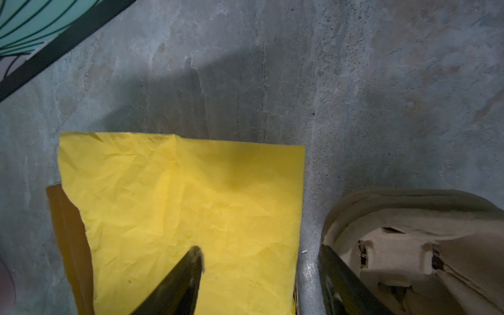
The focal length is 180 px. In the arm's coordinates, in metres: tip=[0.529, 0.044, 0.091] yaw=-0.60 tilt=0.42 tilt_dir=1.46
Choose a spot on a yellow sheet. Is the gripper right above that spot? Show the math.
Yellow sheet: at (190, 191)
Going straight down, the gripper lands at: (264, 234)
Gap right in the picture ≈ -0.056 m
Gap up in the picture ≈ 0.022 m
Picture right, in the arm's axes = (cos(yaw), sin(yaw)) = (cos(-0.60), sin(-0.60)) = (0.825, -0.565)
Picture up, in the arm's axes = (-sin(yaw), cos(yaw)) = (0.565, 0.825)
Move = gap right × picture right + gap up × picture up = -0.056 × (0.825, -0.565) + 0.022 × (0.565, 0.825) = (-0.034, 0.050) m
Target = tip + move = (0.529, 0.044) + (-0.034, 0.050) = (0.495, 0.094) m
Length of the move = √((-0.034)² + 0.050²) = 0.060 m
Lined up (within 0.02 m)? 0.060 ≥ 0.02, so no
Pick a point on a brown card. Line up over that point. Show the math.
Brown card: at (68, 232)
Going straight down, the gripper lands at: (264, 234)
Gap right in the picture ≈ -0.190 m
Gap up in the picture ≈ -0.025 m
Picture right, in the arm's axes = (cos(yaw), sin(yaw)) = (cos(-0.60), sin(-0.60)) = (0.825, -0.565)
Picture up, in the arm's axes = (-sin(yaw), cos(yaw)) = (0.565, 0.825)
Move = gap right × picture right + gap up × picture up = -0.190 × (0.825, -0.565) + (-0.025) × (0.565, 0.825) = (-0.171, 0.087) m
Target = tip + move = (0.529, 0.044) + (-0.171, 0.087) = (0.358, 0.131) m
Length of the move = √((-0.171)² + 0.087²) = 0.192 m
Lined up before the move (within 0.02 m)? 0.192 ≥ 0.02, so no
